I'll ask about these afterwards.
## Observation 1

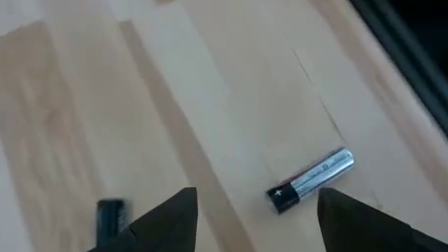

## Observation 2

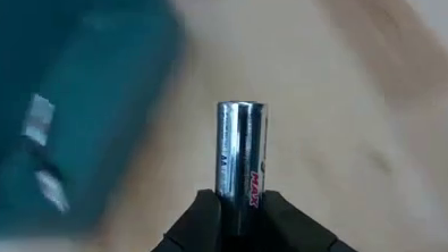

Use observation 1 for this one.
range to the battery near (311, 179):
16.2 centimeters
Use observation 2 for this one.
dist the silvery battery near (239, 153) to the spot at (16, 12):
26.7 centimeters
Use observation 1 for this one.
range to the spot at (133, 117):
18.5 centimeters
